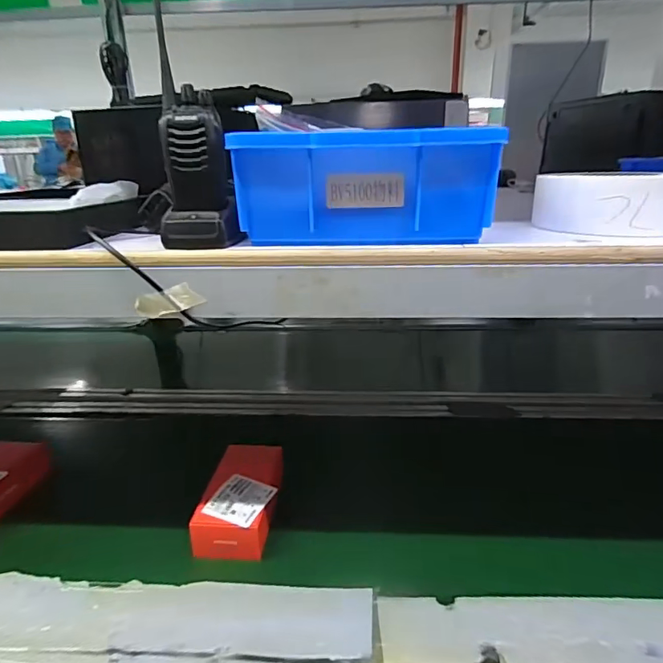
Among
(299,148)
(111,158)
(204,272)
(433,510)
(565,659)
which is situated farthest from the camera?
(111,158)

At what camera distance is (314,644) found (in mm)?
504

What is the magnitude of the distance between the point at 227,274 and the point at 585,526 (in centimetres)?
68.7

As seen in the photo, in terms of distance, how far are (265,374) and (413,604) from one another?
1.154 metres

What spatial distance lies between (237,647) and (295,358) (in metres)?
1.174

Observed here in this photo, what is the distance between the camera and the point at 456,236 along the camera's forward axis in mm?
429

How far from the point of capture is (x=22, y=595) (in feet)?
1.780

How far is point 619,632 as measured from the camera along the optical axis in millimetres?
512

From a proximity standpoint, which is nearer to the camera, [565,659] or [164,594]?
[565,659]

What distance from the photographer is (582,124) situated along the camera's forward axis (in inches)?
40.85

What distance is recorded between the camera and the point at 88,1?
1.256 meters

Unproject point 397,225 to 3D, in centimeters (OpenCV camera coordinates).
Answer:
(6.0, -9.6, 42.7)

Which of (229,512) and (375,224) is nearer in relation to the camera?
(375,224)

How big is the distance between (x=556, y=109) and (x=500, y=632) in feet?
3.500

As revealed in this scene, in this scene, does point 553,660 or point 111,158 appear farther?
point 111,158

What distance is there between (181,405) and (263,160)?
77.5 cm

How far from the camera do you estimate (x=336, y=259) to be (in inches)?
17.31

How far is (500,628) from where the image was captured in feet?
1.711

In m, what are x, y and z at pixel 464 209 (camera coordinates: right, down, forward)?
(0.119, -0.109, 0.419)

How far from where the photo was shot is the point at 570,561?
0.748 metres

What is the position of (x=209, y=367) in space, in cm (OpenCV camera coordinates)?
(-41.6, 12.1, 159.5)

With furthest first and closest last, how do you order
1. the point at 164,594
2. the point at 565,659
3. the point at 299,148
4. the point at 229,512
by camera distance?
the point at 229,512
the point at 164,594
the point at 565,659
the point at 299,148

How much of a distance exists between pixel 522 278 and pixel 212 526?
1.581ft
